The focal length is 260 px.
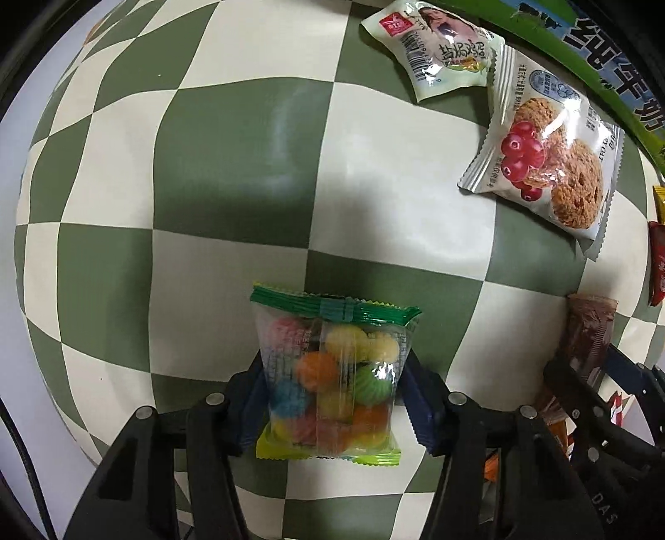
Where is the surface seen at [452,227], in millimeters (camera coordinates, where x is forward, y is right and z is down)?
(94, 49, -21)

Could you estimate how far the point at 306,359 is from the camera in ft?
0.273

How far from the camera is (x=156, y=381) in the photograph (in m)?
0.105

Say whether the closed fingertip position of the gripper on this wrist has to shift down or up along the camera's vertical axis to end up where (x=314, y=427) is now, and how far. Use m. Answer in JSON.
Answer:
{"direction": "down", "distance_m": 0.020}

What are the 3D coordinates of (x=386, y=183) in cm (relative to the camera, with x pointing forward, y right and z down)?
(9.2, 2.1, -3.7)

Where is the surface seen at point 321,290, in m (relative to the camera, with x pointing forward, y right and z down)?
(0.101, -0.005, 0.004)

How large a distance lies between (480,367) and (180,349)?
0.145 m

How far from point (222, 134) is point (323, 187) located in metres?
0.050

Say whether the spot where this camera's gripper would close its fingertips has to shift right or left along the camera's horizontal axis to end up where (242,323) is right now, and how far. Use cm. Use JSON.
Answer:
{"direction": "left", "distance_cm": 3.8}

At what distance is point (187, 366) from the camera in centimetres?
10.4

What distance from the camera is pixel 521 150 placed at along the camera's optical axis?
6.9 cm

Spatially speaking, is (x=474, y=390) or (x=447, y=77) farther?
(x=474, y=390)

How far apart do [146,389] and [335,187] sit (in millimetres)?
143

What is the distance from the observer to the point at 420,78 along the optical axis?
76 millimetres

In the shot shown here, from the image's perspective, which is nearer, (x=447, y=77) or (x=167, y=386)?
(x=447, y=77)

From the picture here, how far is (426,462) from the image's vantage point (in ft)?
0.371

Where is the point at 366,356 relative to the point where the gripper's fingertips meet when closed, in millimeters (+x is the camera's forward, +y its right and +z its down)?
(-45, 12, -8)

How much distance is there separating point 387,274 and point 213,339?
0.263 ft

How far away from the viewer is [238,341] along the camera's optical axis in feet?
0.341

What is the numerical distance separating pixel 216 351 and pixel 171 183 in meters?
0.078

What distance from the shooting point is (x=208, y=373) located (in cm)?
10.5

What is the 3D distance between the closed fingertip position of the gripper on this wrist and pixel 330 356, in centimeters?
4.8

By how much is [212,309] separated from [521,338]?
0.149m

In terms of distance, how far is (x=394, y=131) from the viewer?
0.089 meters
